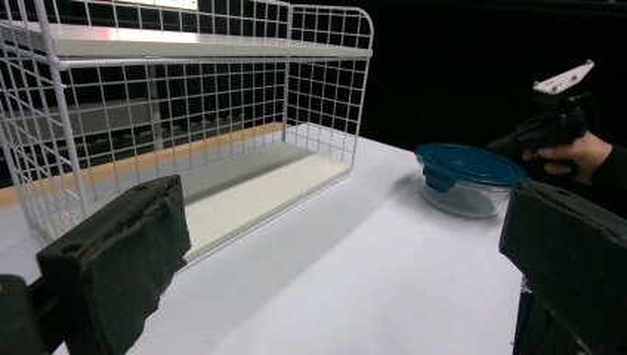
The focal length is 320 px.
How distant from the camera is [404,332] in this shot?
0.262 meters

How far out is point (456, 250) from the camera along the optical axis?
375mm

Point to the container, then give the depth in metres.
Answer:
[468,166], 0.459 metres

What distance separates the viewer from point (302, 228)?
385 millimetres

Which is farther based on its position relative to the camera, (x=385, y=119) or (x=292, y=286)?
(x=385, y=119)

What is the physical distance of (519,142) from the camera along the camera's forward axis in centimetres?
49.3

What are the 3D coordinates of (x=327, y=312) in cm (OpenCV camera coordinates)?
(1.3, 11.6, 27.3)

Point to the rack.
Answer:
(184, 111)

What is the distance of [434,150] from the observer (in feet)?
1.603

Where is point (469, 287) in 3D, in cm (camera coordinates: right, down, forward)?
(15.8, 11.1, 31.9)

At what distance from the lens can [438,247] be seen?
0.378 meters

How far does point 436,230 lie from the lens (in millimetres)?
411

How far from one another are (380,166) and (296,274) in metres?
0.337

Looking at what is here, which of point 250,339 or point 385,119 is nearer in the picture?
point 250,339

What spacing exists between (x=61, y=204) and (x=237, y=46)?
27.4cm

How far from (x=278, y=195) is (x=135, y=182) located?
192 millimetres

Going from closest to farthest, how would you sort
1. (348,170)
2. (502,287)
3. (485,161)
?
(502,287) < (485,161) < (348,170)

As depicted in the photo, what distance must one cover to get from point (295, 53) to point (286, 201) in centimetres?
18.1

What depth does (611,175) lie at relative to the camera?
460mm
